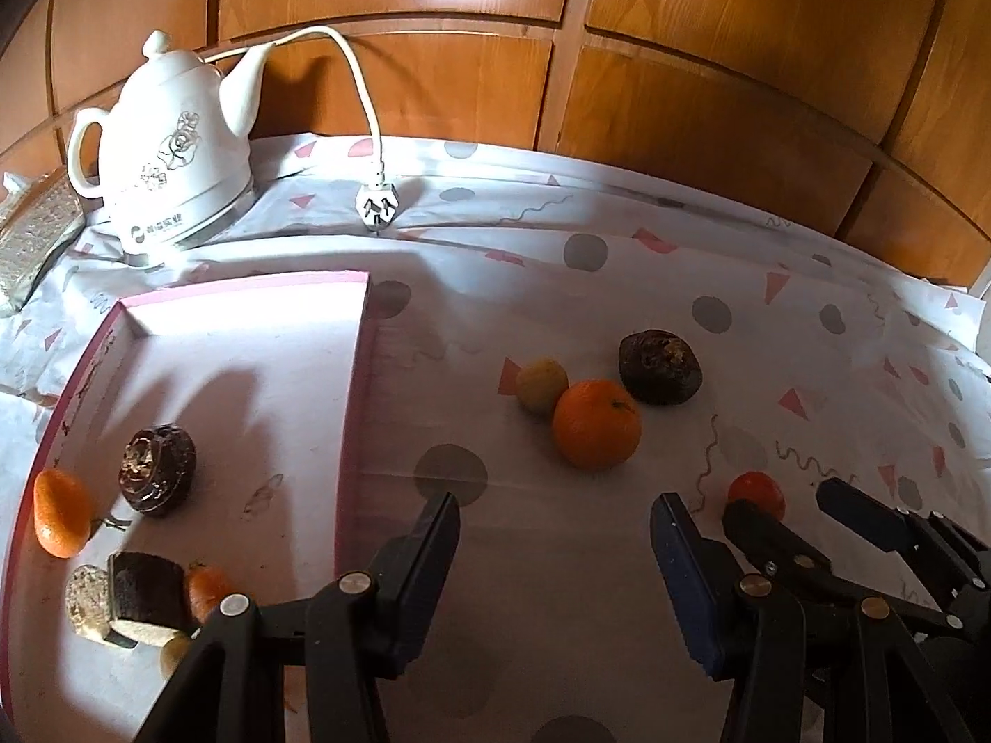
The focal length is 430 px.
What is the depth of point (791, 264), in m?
0.37
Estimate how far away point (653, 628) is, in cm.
14.5
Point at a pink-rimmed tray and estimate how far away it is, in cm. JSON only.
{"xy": [261, 364], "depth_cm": 18.3}
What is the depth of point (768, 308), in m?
0.31
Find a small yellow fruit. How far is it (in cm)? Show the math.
Pixel: (543, 380)
Edge pixels: (526, 409), (554, 360)
Size in the image = sqrt((554 - 526)^2 + (409 - 360)^2) = 56 px
True size: about 2.6 cm
Distance from the camera = focal length * true size / size in the image = 430 * 2.6 / 56 = 20.0 cm
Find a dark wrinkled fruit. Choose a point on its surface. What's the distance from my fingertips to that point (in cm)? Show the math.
Where the fingertips would meet: pixel (552, 497), depth: about 13.1 cm
Dark wrinkled fruit: pixel (659, 368), depth: about 21.6 cm
Forward = object depth - fingertip depth = 21.6 - 13.1 = 8.5 cm
Right of the fingertips: about 5.5 cm
Down from the fingertips: about -4.4 cm
Straight-line distance = sqrt(forward^2 + right^2 + down^2) = sqrt(8.5^2 + 5.5^2 + (-4.4)^2) = 11.0 cm
